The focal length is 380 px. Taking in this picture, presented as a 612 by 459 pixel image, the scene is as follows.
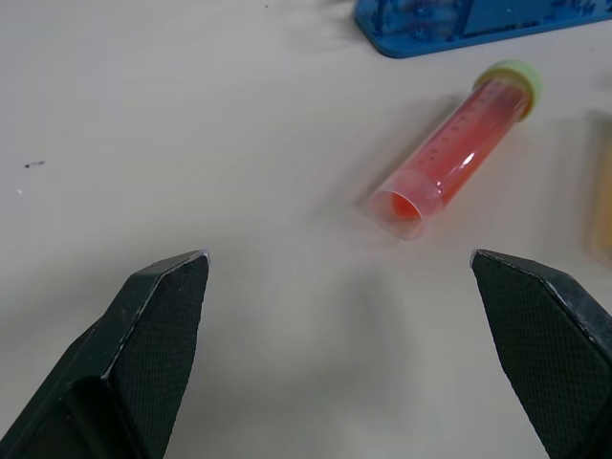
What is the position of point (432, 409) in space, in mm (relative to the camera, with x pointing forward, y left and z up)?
(113, -38, -54)

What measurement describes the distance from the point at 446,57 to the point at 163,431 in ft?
0.920

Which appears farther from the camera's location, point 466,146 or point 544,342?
point 466,146

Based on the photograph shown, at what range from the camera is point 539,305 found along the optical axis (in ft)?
0.236

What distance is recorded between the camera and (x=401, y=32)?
26.9 centimetres

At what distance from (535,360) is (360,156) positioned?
0.471 feet

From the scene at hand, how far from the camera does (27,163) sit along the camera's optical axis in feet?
0.659

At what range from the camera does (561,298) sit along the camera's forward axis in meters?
0.067

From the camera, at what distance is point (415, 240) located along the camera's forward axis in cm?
16.8

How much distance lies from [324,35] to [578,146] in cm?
18.6

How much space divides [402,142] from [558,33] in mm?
184

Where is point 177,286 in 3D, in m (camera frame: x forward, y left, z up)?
(0.080, 0.027, -0.012)

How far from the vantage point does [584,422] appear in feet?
0.198

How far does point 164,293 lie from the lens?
7.4 cm

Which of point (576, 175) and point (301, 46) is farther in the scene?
point (301, 46)

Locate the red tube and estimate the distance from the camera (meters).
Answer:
(456,149), 0.171 meters

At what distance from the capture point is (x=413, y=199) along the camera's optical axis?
0.158m

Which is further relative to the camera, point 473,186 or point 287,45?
point 287,45
